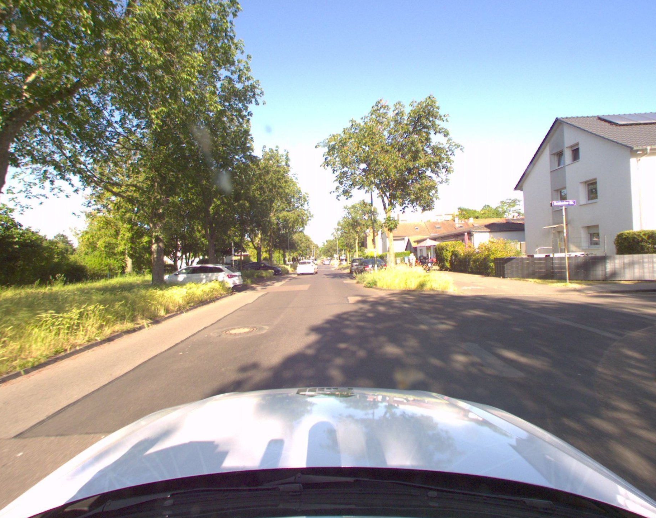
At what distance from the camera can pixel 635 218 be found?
61.2 feet

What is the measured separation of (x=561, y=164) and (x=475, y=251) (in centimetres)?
953

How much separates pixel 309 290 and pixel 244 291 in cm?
410

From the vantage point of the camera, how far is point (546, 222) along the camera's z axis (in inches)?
1021

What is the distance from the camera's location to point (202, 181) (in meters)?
18.7

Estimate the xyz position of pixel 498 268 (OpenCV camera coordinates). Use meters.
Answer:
(9.11, 0.52, 18.99)

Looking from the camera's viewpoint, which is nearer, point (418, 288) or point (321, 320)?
point (321, 320)

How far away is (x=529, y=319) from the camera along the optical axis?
7.60 m

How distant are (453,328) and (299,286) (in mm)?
13118

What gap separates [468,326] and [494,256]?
14367mm

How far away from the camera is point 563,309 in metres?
8.72

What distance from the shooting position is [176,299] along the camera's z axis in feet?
37.3

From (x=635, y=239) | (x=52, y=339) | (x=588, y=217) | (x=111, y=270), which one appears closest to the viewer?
(x=52, y=339)

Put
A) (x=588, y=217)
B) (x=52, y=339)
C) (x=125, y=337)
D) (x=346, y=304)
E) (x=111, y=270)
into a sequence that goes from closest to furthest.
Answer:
(x=52, y=339), (x=125, y=337), (x=346, y=304), (x=588, y=217), (x=111, y=270)

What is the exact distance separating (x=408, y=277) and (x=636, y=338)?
9.71m

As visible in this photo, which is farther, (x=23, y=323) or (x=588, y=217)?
(x=588, y=217)

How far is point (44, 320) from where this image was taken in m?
6.42

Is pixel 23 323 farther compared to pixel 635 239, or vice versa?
pixel 635 239

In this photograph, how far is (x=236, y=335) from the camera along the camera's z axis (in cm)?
703

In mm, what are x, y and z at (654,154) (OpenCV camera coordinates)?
(17035, -5395, 18586)

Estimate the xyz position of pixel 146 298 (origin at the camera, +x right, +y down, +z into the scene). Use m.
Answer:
(-5.19, 1.10, 9.82)

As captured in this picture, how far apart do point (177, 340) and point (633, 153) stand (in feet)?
77.0

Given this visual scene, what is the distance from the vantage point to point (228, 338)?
6.89 metres
